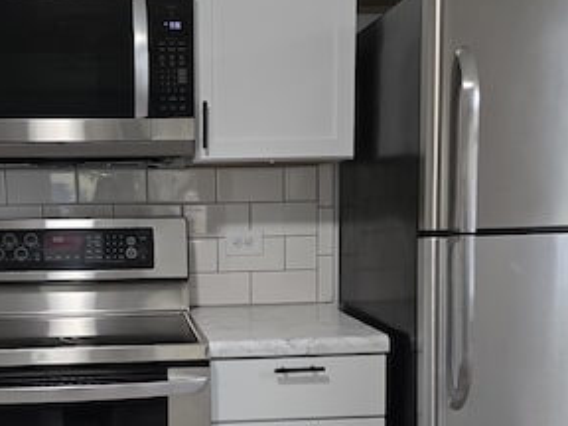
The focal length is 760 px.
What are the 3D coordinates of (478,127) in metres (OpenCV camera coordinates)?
(0.41, -0.18, 1.76)

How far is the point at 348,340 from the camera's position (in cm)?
194

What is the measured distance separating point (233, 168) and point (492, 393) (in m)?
1.11

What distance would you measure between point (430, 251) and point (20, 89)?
112cm

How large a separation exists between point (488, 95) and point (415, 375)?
2.16 ft

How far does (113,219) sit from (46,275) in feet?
0.87

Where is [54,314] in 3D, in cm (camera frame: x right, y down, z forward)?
(-70, 31, 224)

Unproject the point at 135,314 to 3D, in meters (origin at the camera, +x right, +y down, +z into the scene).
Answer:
(-0.46, 0.31, 2.30)

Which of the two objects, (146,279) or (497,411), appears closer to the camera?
(497,411)

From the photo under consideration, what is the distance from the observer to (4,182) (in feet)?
7.70

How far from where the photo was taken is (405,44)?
197 cm

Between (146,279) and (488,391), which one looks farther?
(146,279)

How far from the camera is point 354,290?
2389 millimetres

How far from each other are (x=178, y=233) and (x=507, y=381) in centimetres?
105

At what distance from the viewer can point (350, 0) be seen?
2248mm

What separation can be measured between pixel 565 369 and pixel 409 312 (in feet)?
1.21

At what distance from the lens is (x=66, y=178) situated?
239 centimetres

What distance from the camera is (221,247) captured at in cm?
251

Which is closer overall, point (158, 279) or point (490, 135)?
point (490, 135)

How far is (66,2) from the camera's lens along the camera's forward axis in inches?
79.1

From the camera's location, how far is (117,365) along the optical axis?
1784mm
